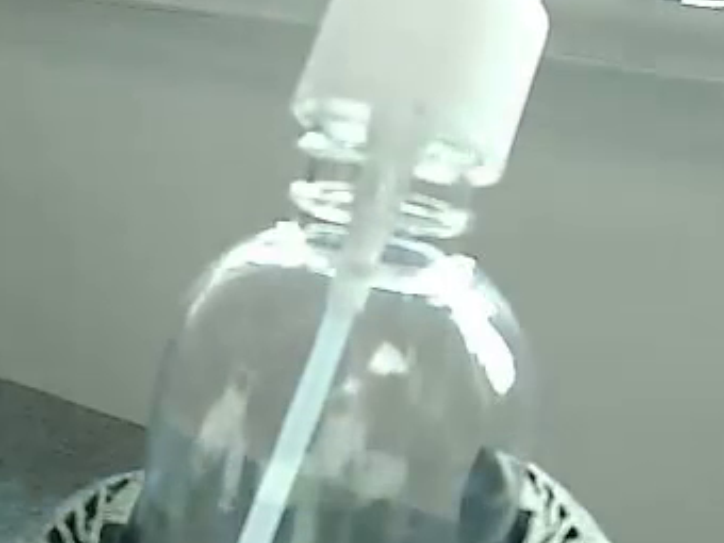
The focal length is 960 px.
Estimate the distance that separates point (537,216) and point (605,256). I need it in millimetres. Digits only.
Answer: 37
For this image, is point (537,216) less than 620 mm away from the camera?
Answer: yes
So how far away from us is point (605,256) in this picture? I need it in millimetres. Digits only.
Answer: 458
